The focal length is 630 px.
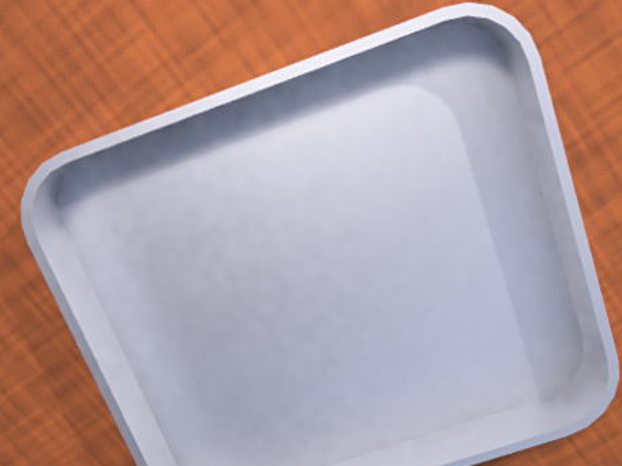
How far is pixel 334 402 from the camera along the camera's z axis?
0.684 feet

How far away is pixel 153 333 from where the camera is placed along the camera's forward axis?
20.4cm

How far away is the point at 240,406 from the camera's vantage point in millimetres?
209

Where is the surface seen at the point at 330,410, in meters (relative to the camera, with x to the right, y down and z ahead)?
(0.007, 0.059, 0.209)

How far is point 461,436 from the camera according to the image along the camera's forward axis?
203mm

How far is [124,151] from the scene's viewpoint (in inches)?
7.51

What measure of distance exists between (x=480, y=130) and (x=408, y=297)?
0.06 meters

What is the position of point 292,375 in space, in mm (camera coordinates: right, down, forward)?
(-6, 47, 206)

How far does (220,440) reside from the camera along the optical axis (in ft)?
0.70

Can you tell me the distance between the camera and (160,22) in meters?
0.18

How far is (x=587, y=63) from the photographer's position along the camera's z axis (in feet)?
0.61

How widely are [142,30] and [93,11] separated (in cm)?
1.5

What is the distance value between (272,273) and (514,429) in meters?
0.09

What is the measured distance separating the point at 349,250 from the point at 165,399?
0.08 metres
